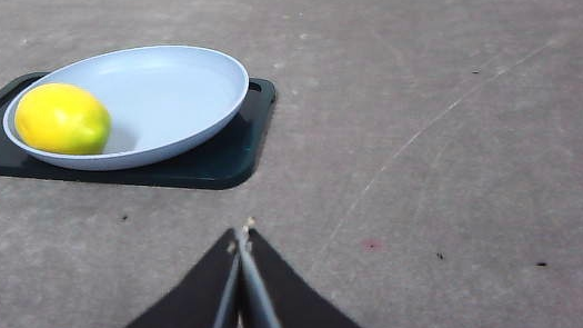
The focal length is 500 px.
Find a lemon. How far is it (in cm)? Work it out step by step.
Position in the image: (60, 118)
Opposite edges: (57, 153), (68, 85)
Apparent size = sqrt((68 - 57)^2 + (153 - 85)^2) = 69 px
Real size ≈ 5.2 cm
Distance = focal length * real size / apparent size = 500 * 5.2 / 69 = 37.7 cm
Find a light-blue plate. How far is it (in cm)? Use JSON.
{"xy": [169, 96], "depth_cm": 44.9}
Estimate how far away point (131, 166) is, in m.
0.355
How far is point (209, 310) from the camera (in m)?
0.087
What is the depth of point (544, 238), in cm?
29.1
